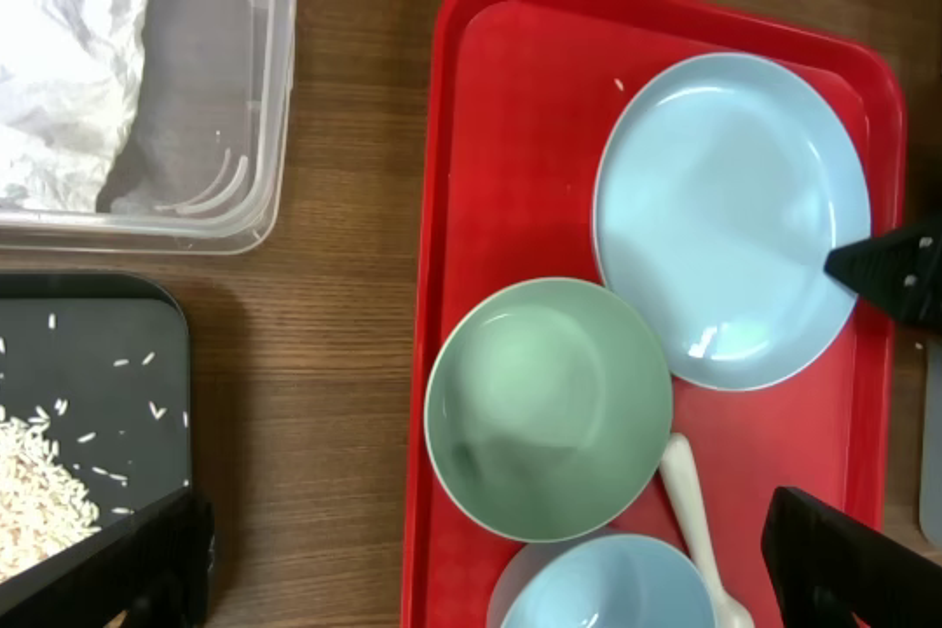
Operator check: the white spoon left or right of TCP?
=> Right
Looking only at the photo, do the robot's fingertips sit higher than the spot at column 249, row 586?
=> Yes
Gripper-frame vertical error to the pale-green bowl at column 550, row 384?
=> 9.2 cm down
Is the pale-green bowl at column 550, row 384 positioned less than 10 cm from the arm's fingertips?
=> No
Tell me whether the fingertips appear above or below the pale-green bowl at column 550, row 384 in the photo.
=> Below
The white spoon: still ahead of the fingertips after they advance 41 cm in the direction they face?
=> No
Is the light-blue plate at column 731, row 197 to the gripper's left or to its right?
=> Right
